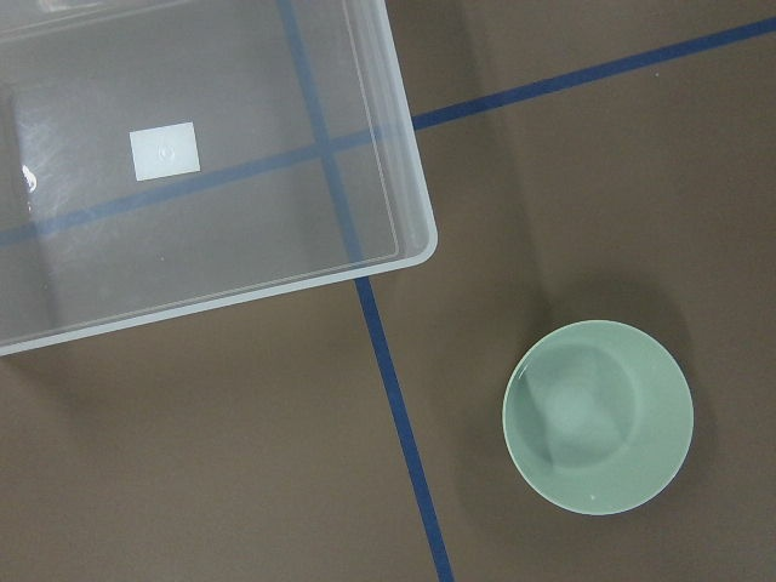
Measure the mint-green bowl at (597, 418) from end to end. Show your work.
Actual size ≈ 12.4 cm
Edge pixels: (531, 485), (664, 351)
Size in pixels = √((664 − 531)² + (485 − 351)²) = 189 px
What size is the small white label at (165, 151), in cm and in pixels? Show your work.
Actual size ≈ 4.5 cm
Edge pixels: (133, 157), (197, 146)
Size in pixels = √((197 − 133)² + (157 − 146)²) = 65 px
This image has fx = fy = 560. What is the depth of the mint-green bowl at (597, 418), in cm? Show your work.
Distance from the camera = focal length × actual size / size in pixels = 560 × 12.4 / 189 = 36.7 cm
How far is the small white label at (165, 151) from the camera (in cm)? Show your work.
Distance from the camera = focal length × actual size / size in pixels = 560 × 4.5 / 65 = 38.8 cm
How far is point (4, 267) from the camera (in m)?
0.391
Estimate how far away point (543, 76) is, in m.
0.402
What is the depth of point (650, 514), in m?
0.395
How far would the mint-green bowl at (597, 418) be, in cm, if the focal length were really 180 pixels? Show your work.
Distance from the camera = focal length × actual size / size in pixels = 180 × 12.4 / 189 = 11.8 cm
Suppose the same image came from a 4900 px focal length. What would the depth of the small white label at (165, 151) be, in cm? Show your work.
Distance from the camera = focal length × actual size / size in pixels = 4900 × 4.5 / 65 = 339.2 cm
